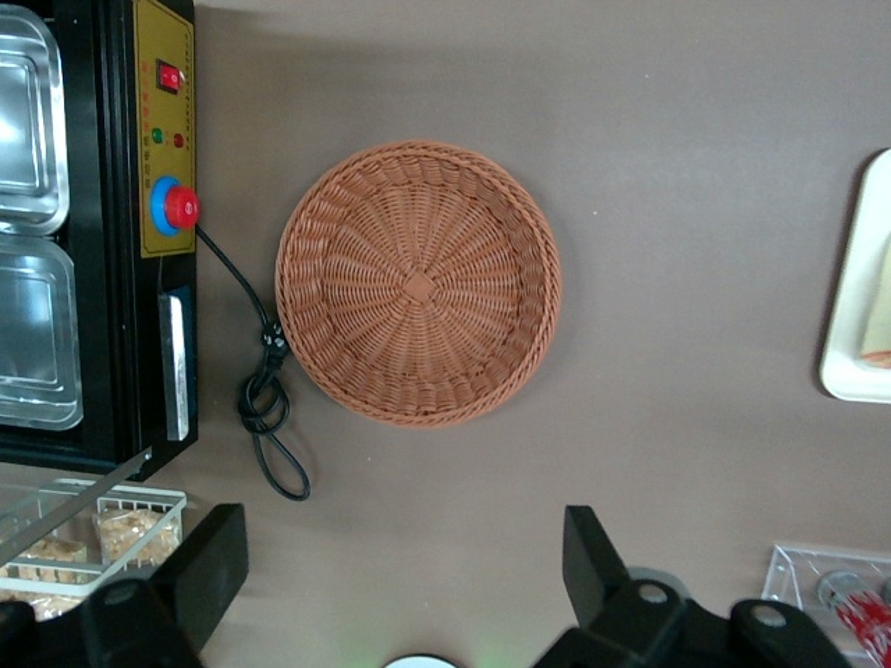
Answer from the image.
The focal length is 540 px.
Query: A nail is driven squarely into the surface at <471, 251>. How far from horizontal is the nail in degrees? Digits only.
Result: 90
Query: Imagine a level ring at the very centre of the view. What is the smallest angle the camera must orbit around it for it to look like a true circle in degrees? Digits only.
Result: 13
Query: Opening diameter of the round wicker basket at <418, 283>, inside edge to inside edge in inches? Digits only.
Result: 10.7
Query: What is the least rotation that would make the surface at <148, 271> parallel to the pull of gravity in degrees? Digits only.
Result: 1
